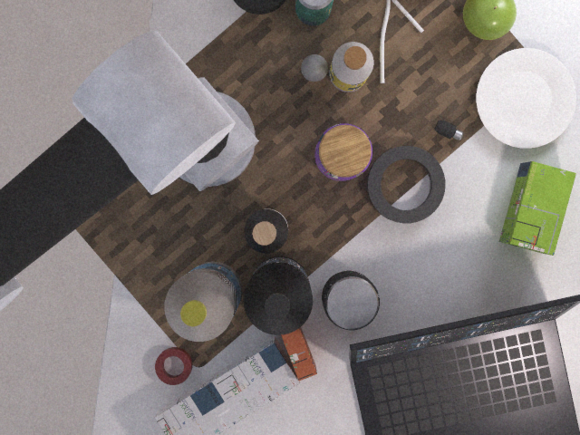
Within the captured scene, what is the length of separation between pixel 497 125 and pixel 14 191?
759mm

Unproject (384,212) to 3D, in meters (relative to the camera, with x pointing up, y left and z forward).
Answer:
(0.007, -0.139, 1.476)

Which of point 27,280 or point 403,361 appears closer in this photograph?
point 403,361

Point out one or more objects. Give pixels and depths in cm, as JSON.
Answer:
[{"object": "laptop", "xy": [469, 377], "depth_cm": 149.1}, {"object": "jar", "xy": [343, 152], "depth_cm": 138.2}]

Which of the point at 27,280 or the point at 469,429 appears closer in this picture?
the point at 469,429

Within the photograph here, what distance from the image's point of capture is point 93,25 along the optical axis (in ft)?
7.48

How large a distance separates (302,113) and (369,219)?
0.19 metres

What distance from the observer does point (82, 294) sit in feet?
7.51

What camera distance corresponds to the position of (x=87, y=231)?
1500mm

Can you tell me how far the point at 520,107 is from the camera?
1.49 metres

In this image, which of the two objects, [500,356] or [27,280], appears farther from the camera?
[27,280]

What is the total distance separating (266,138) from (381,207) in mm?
200

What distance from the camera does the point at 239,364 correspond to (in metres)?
1.44

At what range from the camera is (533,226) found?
56.09 inches

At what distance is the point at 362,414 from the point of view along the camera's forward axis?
149.3 centimetres

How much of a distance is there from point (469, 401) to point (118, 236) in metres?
0.58

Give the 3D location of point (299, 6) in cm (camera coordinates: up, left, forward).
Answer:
(29.4, -1.3, 140.1)

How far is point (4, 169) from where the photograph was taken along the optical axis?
2.29 m
